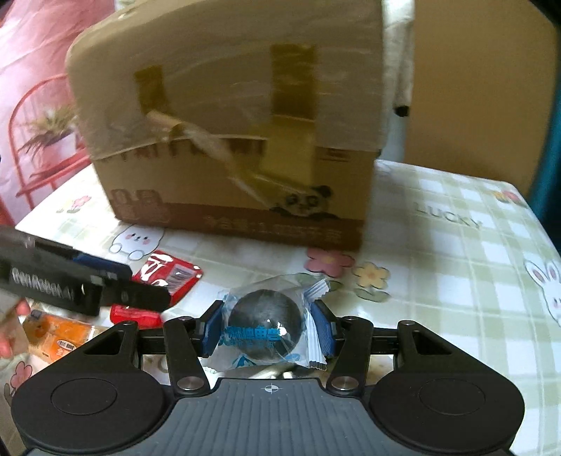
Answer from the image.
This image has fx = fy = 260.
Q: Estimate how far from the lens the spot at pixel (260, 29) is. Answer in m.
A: 0.119
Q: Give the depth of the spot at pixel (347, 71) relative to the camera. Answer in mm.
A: 129
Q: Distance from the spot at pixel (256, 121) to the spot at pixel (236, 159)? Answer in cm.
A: 3.6
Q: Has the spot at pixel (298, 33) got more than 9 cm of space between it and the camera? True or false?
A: True.
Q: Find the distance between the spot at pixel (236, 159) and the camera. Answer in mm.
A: 192
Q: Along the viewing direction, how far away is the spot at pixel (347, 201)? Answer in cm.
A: 19.4
